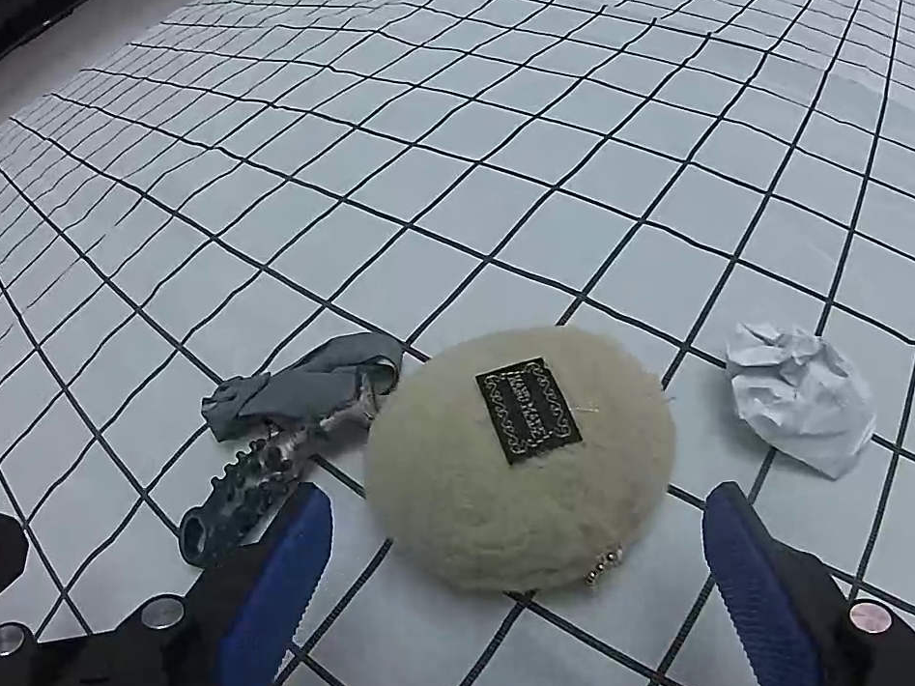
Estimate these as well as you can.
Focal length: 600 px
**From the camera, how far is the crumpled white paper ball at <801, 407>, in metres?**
Estimated at 0.147 m.

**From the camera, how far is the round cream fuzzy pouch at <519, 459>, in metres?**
Estimated at 0.119 m.

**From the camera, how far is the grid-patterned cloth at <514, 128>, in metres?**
Estimated at 0.268 m.

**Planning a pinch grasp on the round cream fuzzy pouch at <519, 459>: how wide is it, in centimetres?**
Around 7.1 cm, I'd say.

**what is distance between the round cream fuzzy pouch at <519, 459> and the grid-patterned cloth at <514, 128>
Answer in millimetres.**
Roughly 196 mm in a straight line.

